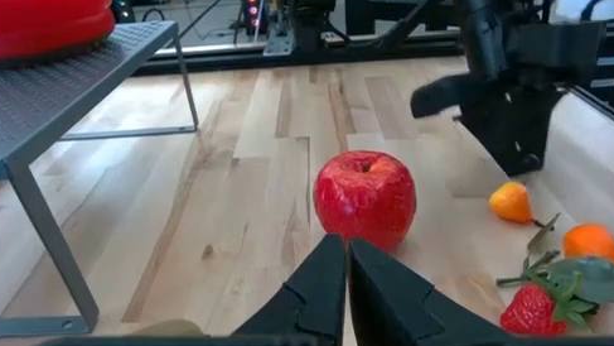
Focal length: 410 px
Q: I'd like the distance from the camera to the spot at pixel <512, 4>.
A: The depth is 0.346 m.
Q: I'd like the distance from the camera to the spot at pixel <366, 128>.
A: The depth is 0.534 m.
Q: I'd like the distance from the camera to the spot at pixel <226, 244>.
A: The depth is 0.368 m.
